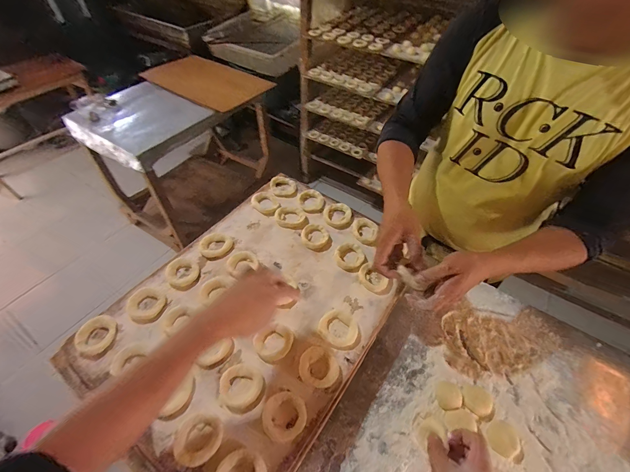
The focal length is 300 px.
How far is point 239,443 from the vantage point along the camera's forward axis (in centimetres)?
41.7

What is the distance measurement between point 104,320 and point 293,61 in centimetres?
178.1

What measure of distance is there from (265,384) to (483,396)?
368 millimetres

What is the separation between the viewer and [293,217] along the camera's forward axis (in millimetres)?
689

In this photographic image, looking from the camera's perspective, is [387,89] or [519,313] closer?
[519,313]

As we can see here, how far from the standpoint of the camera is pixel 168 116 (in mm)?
1482

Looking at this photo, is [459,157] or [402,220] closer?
[402,220]

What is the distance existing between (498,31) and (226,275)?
674 millimetres

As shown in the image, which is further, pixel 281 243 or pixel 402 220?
pixel 281 243

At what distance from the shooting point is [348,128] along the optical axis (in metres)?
1.931

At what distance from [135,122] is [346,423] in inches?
63.95

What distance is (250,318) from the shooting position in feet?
1.284

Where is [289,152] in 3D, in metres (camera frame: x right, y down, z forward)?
(-0.185, -0.611, 2.150)

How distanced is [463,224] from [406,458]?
18.32 inches

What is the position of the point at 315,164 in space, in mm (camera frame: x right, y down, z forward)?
(4, -553, 2278)

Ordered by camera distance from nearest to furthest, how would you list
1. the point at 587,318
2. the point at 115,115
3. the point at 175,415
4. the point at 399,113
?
the point at 175,415
the point at 399,113
the point at 115,115
the point at 587,318

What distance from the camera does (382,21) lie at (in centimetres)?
161.6

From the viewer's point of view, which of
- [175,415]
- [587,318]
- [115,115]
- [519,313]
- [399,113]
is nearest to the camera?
[175,415]

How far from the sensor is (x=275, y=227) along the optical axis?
679mm

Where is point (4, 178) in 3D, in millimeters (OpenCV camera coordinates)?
(-2149, -399, 2045)

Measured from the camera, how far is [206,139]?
2206mm

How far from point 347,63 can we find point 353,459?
1990 millimetres

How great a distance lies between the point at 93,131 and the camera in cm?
149.1
